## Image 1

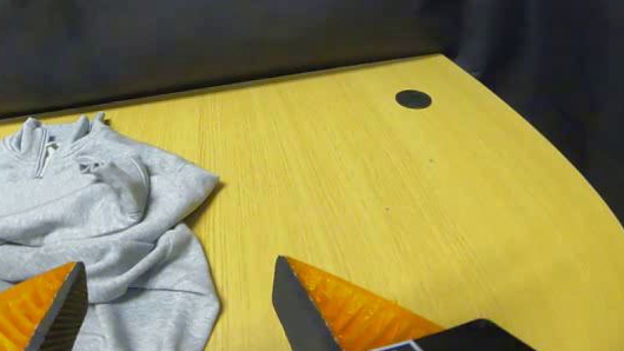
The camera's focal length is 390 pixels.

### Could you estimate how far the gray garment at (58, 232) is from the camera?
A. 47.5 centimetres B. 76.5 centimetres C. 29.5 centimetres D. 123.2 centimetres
C

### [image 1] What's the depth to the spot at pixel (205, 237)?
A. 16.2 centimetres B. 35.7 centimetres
B

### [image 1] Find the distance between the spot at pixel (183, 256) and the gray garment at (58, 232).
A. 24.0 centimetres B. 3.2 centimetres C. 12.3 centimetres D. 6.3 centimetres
C

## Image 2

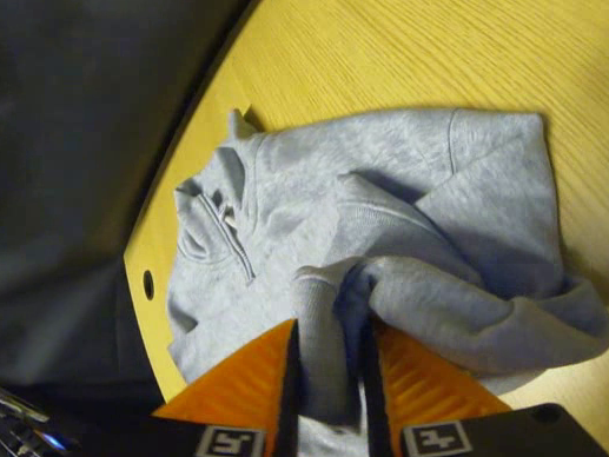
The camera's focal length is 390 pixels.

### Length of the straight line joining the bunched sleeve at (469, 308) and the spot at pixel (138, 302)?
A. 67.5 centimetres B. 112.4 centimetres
A

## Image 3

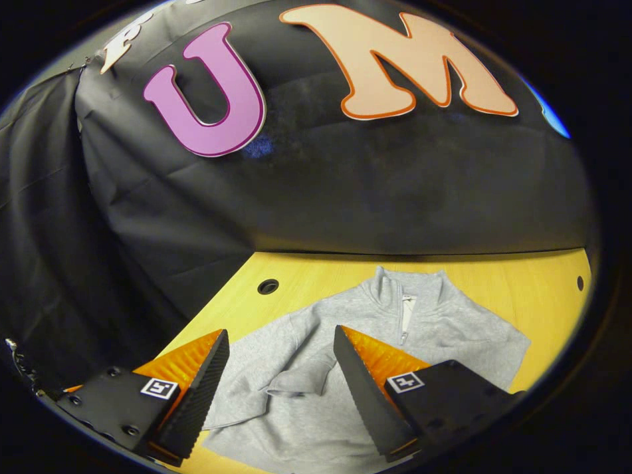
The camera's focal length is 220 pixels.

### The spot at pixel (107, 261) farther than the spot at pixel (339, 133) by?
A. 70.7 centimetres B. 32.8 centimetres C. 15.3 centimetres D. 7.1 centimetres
C

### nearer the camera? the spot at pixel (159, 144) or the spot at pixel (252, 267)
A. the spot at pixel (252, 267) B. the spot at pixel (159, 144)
B

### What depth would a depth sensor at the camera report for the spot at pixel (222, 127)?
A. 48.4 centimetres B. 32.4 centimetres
B

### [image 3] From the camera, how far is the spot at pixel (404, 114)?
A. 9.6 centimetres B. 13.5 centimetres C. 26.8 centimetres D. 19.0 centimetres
C

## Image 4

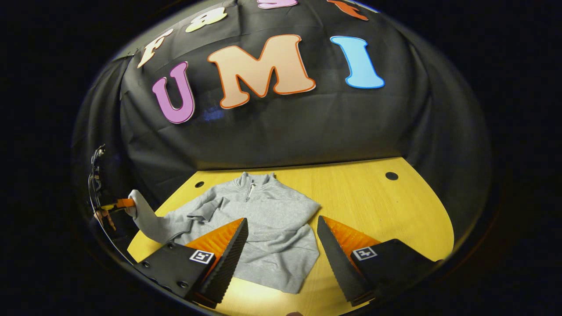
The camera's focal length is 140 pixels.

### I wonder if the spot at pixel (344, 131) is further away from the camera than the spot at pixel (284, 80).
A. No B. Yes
B

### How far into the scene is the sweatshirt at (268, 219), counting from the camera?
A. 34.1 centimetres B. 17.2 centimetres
A

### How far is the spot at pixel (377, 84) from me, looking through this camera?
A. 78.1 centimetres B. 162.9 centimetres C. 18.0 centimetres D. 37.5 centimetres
D

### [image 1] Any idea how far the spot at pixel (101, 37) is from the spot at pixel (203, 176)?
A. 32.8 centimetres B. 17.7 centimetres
A

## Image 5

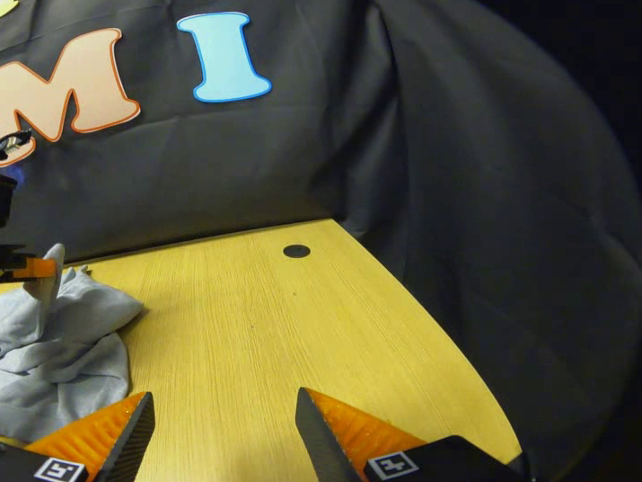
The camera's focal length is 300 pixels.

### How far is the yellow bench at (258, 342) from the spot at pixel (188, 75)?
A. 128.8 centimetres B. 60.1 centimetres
B

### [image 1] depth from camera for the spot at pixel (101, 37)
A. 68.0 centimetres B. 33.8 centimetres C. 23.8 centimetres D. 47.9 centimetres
D

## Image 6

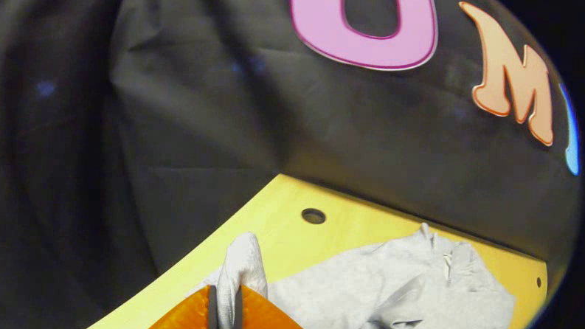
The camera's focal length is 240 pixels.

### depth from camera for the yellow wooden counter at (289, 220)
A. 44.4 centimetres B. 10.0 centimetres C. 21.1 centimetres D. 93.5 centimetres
A

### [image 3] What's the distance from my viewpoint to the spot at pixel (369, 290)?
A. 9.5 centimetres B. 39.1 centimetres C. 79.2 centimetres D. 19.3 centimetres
B

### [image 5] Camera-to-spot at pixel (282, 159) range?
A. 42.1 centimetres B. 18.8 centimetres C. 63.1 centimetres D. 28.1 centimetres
C

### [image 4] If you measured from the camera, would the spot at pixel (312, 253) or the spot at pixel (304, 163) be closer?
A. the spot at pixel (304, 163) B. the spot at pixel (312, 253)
B

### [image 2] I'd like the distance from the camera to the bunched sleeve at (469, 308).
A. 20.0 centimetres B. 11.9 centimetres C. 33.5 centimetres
B

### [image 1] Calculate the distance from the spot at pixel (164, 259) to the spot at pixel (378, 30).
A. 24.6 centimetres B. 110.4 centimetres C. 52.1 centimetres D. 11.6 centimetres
C

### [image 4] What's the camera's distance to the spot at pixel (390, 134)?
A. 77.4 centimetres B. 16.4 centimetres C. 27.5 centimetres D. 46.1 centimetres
D

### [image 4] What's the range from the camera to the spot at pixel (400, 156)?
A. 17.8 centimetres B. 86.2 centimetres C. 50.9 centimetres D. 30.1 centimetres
C

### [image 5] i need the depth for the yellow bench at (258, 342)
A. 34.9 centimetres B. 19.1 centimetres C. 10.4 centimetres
A

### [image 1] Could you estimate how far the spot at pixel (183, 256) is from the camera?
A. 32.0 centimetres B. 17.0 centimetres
A

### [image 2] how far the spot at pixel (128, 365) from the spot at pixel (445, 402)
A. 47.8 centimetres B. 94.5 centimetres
B

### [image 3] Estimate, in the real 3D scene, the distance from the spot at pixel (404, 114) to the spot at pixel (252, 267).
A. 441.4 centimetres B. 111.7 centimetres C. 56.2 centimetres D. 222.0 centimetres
C

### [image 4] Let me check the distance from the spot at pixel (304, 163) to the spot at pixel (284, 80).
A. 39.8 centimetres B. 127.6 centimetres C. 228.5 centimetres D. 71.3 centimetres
A

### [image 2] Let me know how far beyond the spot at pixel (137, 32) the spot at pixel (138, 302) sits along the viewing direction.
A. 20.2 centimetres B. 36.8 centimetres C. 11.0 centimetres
B

